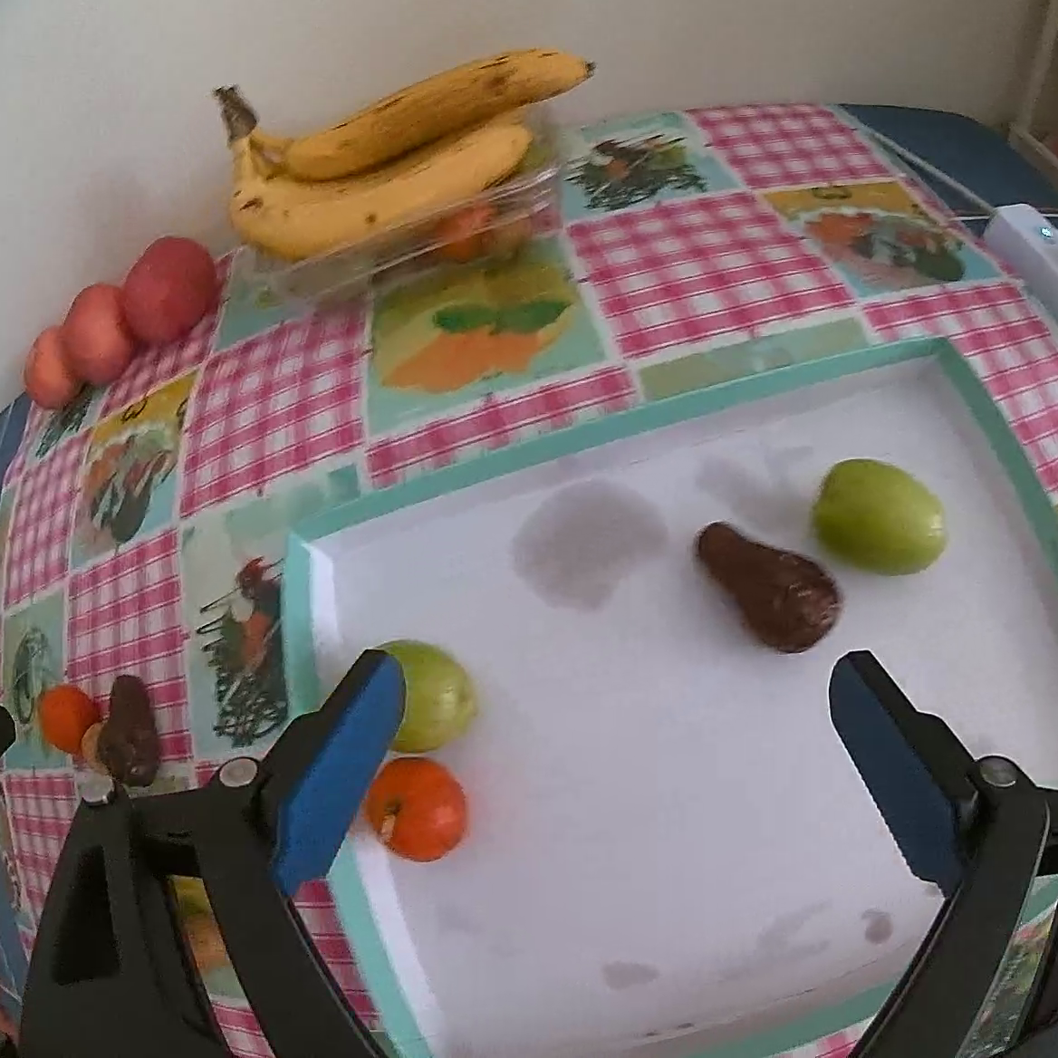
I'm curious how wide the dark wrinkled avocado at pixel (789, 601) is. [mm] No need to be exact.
about 26 millimeters

